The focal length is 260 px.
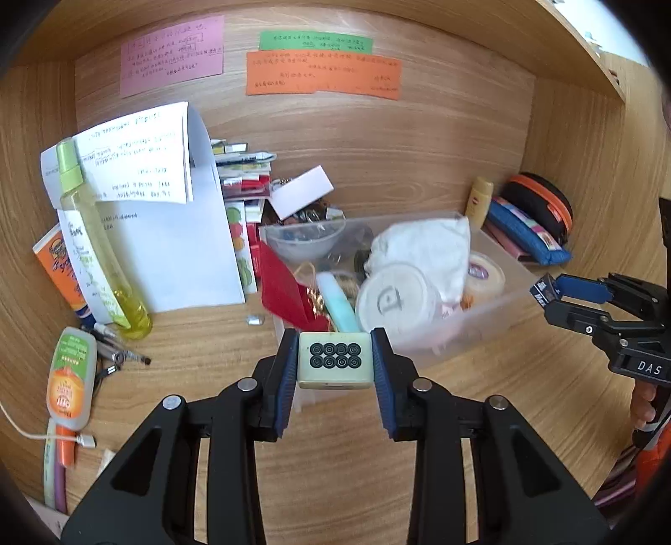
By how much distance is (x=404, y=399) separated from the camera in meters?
0.072

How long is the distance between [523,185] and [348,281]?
15.25 inches

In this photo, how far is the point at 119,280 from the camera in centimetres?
18.8

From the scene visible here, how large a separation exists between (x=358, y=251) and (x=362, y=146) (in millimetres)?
162

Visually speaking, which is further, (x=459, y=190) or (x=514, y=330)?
(x=459, y=190)

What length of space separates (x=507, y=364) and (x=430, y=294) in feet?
0.473

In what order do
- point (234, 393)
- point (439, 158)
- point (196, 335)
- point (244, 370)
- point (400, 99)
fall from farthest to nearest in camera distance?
point (439, 158) → point (400, 99) → point (196, 335) → point (244, 370) → point (234, 393)

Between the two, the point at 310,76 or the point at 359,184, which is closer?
the point at 310,76

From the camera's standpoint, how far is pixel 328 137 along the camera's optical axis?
31.4 centimetres

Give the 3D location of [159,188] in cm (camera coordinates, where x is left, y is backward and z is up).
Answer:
(12.3, -14.2, 5.8)

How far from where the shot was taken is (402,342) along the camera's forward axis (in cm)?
15.7

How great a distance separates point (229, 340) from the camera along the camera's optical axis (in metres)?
0.232

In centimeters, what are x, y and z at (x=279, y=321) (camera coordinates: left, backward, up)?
(3.5, -15.6, -3.1)

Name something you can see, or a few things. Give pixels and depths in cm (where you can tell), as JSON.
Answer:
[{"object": "white lid", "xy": [392, 300], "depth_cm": 18.6}, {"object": "small bowl", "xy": [304, 239], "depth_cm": 28.0}, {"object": "yellow spray bottle", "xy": [92, 247]}, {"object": "box", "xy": [543, 289], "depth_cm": 14.3}, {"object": "cream mahjong tile", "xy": [334, 361], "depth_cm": 10.2}, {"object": "clear plastic bin", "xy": [495, 308]}]

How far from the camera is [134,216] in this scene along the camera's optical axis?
0.186 m

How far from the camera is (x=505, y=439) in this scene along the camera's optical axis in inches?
1.85

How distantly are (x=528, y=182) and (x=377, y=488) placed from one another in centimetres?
50.1

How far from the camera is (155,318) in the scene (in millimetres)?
242
